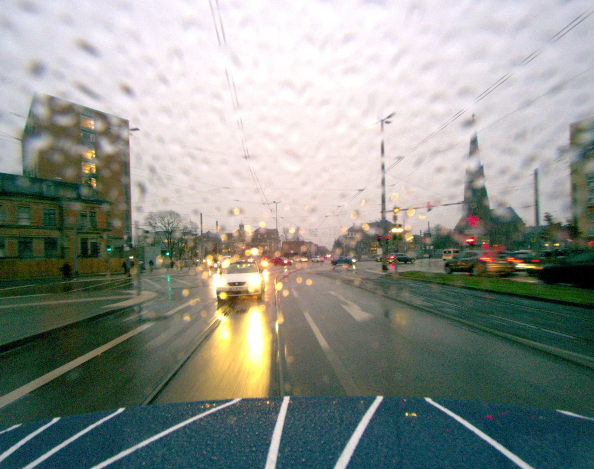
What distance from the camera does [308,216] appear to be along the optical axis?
3450 centimetres

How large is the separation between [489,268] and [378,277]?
6358mm

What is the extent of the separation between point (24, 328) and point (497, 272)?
19692mm

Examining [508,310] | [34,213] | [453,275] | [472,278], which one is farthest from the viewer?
[34,213]

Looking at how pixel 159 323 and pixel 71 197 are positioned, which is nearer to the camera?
pixel 159 323

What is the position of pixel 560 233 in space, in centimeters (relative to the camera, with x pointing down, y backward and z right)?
(7, -3332, 3061)

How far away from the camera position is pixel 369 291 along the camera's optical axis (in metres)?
12.2

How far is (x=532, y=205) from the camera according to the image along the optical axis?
31.3m

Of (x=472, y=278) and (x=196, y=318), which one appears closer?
(x=196, y=318)

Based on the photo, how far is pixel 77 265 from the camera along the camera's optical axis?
32092 mm

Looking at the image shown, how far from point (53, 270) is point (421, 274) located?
41.7m

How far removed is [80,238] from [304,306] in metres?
44.8

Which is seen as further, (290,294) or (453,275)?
(453,275)

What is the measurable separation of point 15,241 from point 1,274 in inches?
303

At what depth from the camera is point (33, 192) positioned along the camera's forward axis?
37657 mm

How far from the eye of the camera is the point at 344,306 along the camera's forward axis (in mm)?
8819

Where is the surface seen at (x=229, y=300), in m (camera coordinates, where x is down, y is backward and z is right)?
(2.43, -9.86, -2.48)

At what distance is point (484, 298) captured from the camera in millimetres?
9583

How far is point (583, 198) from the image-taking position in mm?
48571

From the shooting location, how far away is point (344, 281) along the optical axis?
16.7 metres

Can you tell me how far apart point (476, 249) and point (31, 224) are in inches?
2723

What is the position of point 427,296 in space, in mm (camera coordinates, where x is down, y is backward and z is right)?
(2310, -10119, 4765)

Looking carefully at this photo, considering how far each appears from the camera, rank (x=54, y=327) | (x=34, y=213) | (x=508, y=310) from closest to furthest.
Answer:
(x=54, y=327) → (x=508, y=310) → (x=34, y=213)
